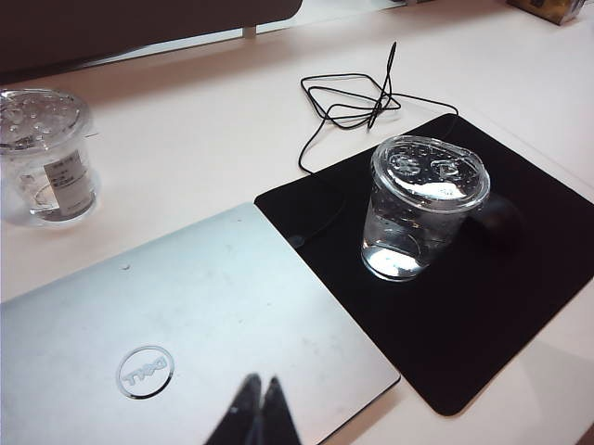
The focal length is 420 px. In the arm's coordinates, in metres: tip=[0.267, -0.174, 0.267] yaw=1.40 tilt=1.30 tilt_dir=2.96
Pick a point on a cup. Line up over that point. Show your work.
Cup: at (422, 209)
Spot straight below the gripper: below the image
Gap right in the image ~ 0.104 m
Gap up in the image ~ 0.201 m
Image right, in the arm's axes = (cos(yaw), sin(yaw)) = (cos(1.40), sin(1.40)) = (0.170, 0.985)
Image up, in the arm's axes = (-sin(yaw), cos(yaw)) = (-0.985, 0.170)
Move = gap right * image right + gap up * image up = 0.104 * (0.170, 0.985) + 0.201 * (-0.985, 0.170) = (-0.180, 0.137) m
Goal = tip + move = (0.267, -0.174) + (-0.180, 0.137) = (0.087, -0.037) m
Length of the move = sqrt((-0.180)**2 + 0.137**2) = 0.226 m
Already lined up (within 0.02 m)? 0.226 >= 0.02, so no
